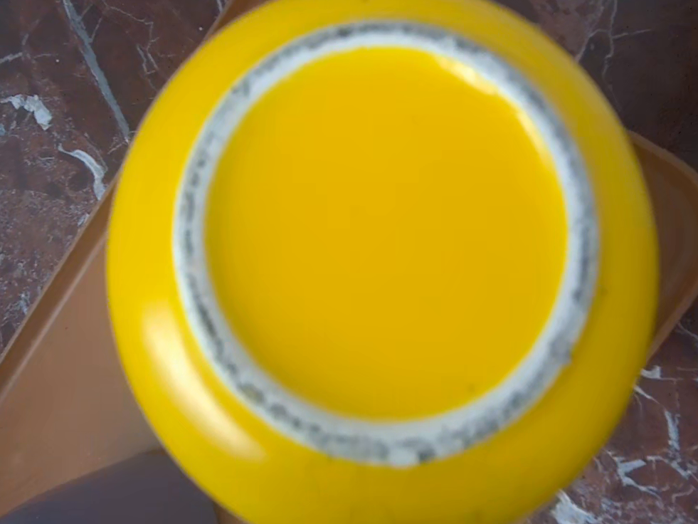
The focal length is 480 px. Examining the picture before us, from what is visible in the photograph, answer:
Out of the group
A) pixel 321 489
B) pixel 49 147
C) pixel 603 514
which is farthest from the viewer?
pixel 49 147

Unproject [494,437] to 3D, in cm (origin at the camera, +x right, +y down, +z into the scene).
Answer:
(1.7, 1.9, 5.7)

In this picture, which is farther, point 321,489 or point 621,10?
point 621,10

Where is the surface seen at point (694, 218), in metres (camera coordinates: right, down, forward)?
(0.141, -0.017, 0.201)

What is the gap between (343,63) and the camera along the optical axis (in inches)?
2.38

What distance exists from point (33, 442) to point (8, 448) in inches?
0.86

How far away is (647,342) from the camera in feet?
0.21

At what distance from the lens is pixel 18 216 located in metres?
0.32

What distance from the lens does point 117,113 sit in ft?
1.01

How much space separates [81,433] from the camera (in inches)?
11.13

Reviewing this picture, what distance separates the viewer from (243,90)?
0.06 meters

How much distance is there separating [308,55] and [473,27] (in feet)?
0.07

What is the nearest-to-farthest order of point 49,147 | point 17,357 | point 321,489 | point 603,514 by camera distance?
1. point 321,489
2. point 603,514
3. point 17,357
4. point 49,147

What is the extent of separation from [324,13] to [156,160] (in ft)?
0.10

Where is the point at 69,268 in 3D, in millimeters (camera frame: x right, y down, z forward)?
(-174, 3, 291)

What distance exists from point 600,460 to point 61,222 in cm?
33.1

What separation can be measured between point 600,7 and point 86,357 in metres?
0.33

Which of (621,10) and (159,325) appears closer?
(159,325)

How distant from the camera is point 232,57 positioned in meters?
0.06

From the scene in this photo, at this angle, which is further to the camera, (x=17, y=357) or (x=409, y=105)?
(x=17, y=357)

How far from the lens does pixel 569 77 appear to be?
6.4cm

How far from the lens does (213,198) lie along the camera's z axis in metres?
0.06
